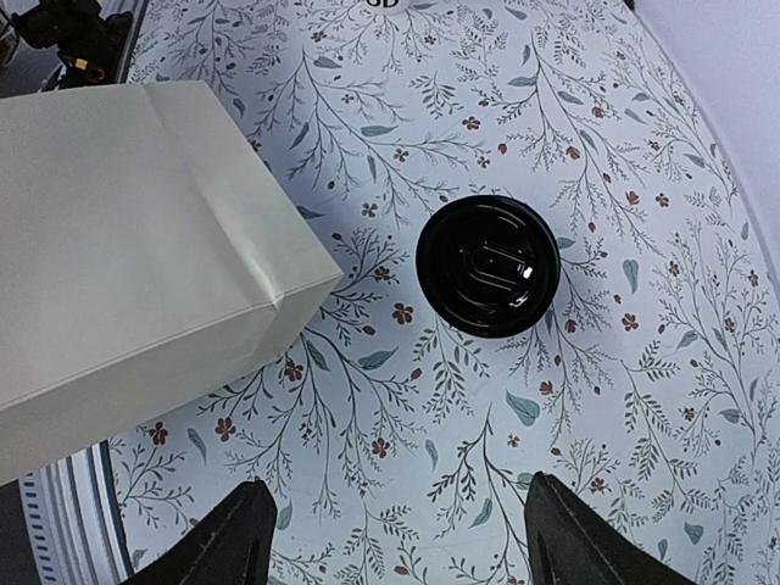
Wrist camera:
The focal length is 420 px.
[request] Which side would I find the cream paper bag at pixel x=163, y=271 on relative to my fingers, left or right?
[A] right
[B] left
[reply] B
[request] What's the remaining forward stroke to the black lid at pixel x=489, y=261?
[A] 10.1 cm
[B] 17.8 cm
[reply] B
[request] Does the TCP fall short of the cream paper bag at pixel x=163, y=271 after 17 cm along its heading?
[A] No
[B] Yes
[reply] A
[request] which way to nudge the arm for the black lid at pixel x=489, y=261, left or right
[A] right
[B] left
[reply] A
